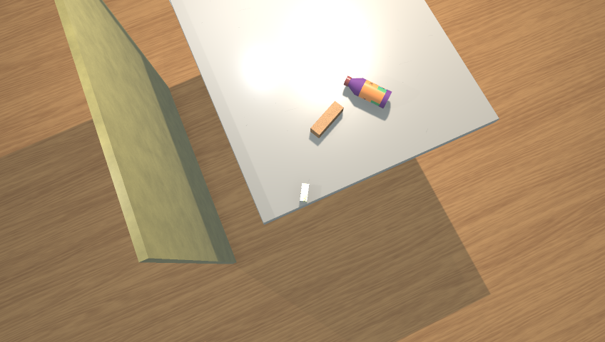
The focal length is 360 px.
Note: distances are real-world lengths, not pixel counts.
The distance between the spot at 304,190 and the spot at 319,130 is 18 cm.
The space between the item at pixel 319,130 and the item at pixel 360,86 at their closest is 6 cm.
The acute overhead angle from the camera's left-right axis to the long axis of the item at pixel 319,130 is 50°.
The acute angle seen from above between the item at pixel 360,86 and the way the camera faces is 61°.
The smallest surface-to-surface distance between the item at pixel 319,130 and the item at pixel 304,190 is 15 cm.
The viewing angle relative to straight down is 15°.
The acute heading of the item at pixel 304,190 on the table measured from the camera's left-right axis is 83°.
